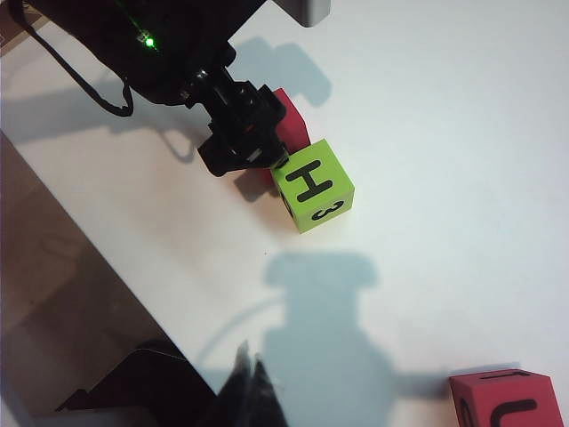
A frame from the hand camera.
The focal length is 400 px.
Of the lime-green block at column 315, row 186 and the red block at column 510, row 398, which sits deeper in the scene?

lime-green block

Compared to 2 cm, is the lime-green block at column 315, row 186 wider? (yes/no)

yes

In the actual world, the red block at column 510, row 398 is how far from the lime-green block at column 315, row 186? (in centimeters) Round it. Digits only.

19

